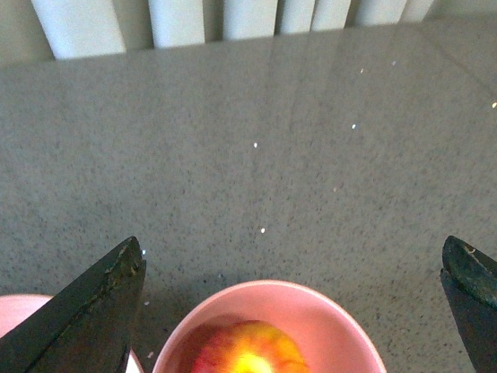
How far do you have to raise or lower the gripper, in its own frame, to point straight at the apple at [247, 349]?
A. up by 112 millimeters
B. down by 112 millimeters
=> B.
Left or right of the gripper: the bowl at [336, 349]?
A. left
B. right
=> B.
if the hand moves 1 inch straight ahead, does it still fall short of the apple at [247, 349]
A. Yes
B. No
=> A.
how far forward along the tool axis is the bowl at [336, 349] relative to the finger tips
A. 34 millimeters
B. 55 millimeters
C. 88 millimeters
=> B.
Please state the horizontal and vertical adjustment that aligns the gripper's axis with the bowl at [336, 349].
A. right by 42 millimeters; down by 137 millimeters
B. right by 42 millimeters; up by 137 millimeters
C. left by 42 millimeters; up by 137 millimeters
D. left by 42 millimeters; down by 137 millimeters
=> A.
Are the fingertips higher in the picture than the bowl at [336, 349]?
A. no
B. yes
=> B.
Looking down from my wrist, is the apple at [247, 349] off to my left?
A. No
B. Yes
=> B.
